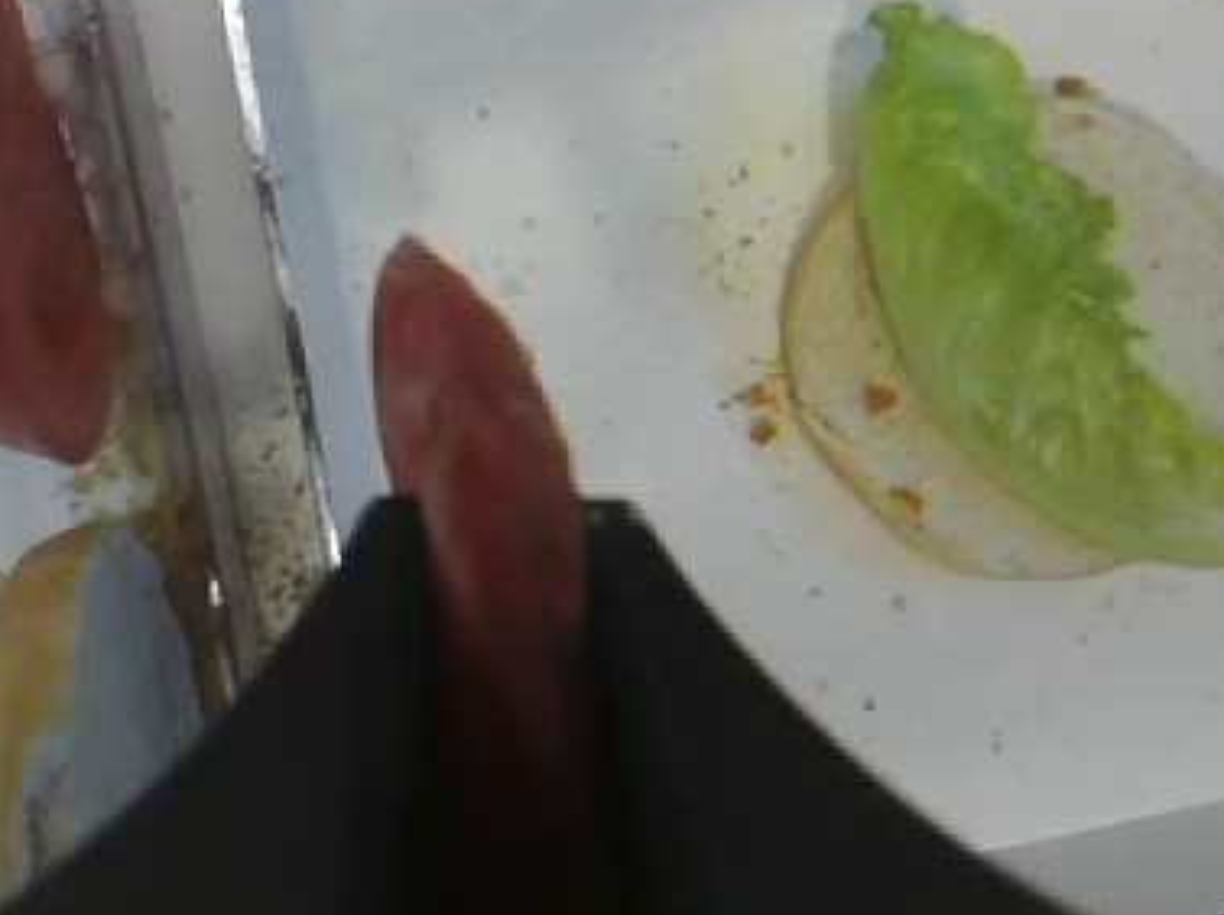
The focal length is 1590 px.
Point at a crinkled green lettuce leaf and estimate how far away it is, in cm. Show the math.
Pixel: (1004, 296)
Endpoints: (872, 81), (1197, 567)
Size in pixels = √((1197 − 872)² + (567 − 81)²) = 585 px
Real size ≈ 10.7 cm
Depth = focal length × real size / size in pixels = 1590 × 10.7 / 585 = 29.1 cm
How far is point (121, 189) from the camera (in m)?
0.289
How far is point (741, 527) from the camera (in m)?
0.302
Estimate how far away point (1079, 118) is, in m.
0.290
